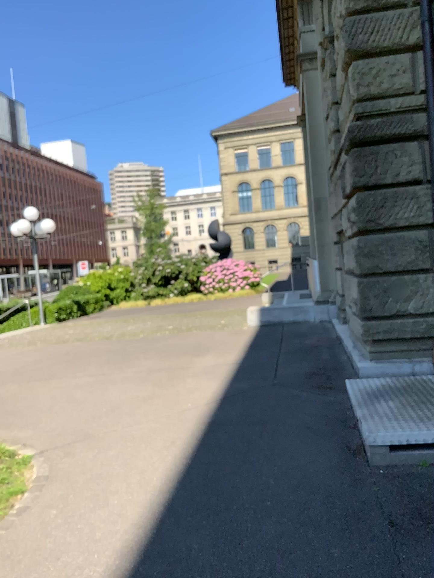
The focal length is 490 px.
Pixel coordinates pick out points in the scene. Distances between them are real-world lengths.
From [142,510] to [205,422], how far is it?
1524 mm

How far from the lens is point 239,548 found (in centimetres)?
264

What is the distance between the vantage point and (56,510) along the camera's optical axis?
3.23 meters

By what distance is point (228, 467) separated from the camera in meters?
3.62

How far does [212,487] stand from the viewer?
3.34m

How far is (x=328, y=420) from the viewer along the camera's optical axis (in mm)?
4320

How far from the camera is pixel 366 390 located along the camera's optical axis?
427 centimetres

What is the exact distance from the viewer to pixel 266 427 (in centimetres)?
434

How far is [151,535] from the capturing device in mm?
2855

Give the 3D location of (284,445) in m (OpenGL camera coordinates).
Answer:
(0.55, -1.30, -3.91)

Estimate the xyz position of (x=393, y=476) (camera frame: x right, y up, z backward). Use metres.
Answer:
(1.18, -1.29, -3.25)

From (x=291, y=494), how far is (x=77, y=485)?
1.56 metres

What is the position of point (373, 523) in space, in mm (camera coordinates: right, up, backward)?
(878, -1351, -2727)

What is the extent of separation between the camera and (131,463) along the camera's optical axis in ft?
12.7
